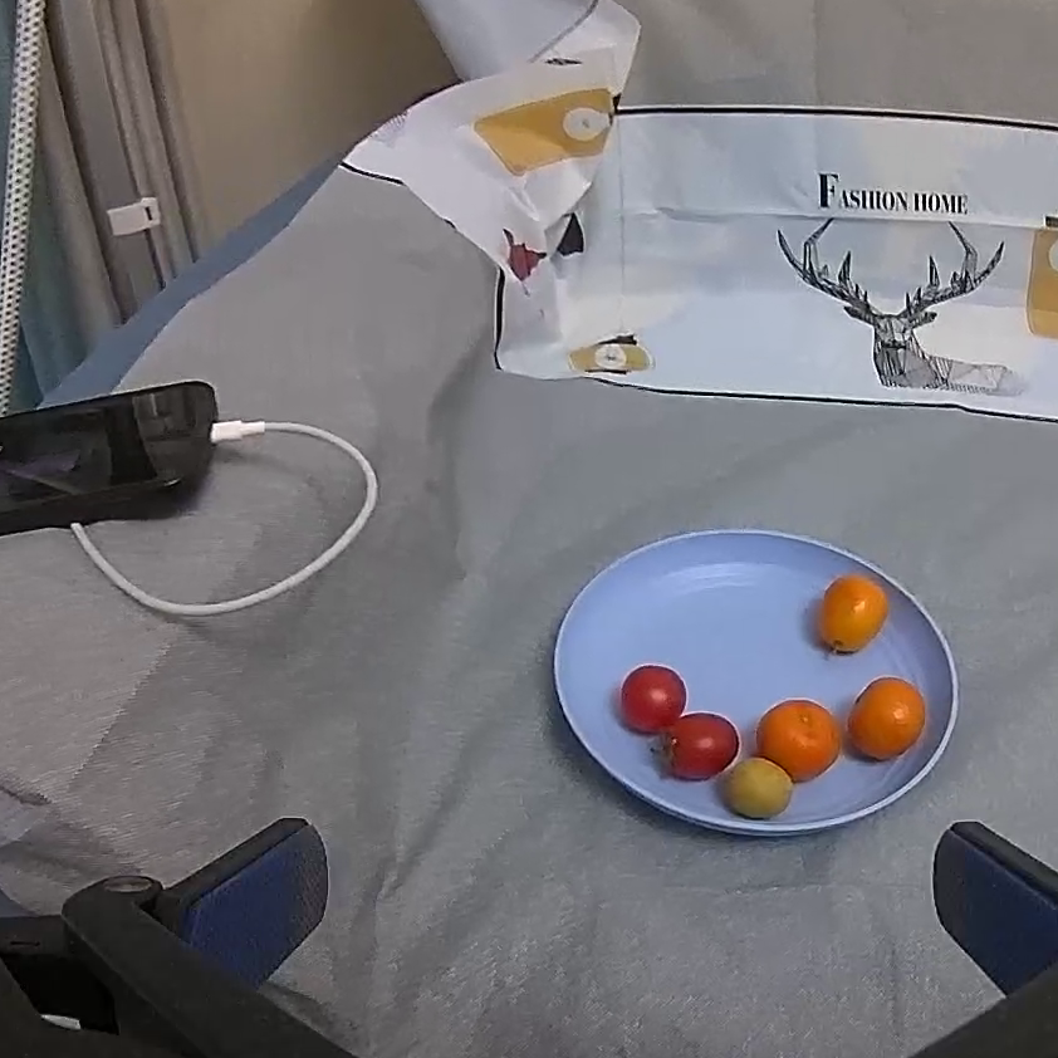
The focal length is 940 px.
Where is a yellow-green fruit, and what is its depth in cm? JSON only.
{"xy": [758, 787], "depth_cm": 39.9}
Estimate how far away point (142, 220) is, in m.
0.732
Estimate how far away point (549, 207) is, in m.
0.684
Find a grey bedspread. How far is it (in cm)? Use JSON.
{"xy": [520, 924], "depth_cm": 37.0}
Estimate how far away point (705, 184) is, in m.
0.712
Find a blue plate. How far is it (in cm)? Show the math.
Position in the image: (715, 606)
Edge pixels: (556, 682), (956, 682)
Apparent size = 956 - 556 = 400 px
Actual size ≈ 19.6 cm
Depth = focal length * actual size / apparent size = 940 * 19.6 / 400 = 46.1 cm
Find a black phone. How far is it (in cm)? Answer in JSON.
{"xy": [122, 452], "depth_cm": 32.7}
